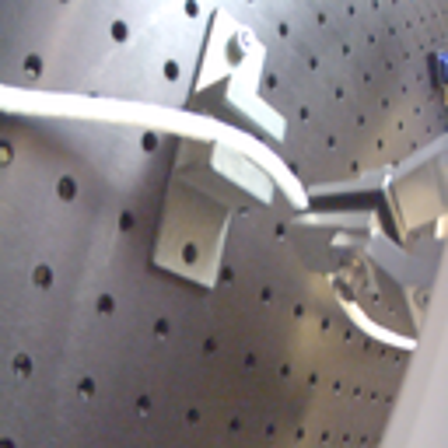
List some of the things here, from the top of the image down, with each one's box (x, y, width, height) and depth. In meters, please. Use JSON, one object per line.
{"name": "metal bracket", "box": [154, 10, 133, 277], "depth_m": 0.137}
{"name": "white cable", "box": [0, 84, 308, 126], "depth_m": 0.100}

